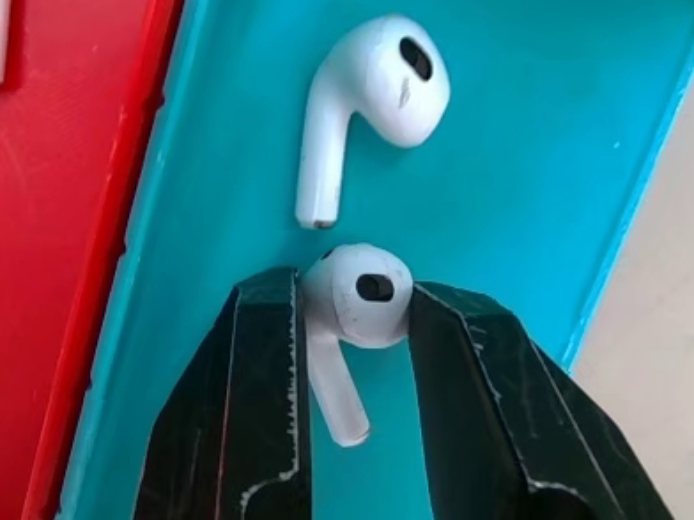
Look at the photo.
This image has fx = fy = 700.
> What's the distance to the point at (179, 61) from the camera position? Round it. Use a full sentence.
In this image, the depth of the point at (179, 61) is roughly 0.07 meters.
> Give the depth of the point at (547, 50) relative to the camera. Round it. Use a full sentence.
Looking through the camera, the point at (547, 50) is about 0.10 meters away.
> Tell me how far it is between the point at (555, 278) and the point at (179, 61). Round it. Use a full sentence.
From the point at (555, 278) to the point at (179, 61) it is 0.07 meters.
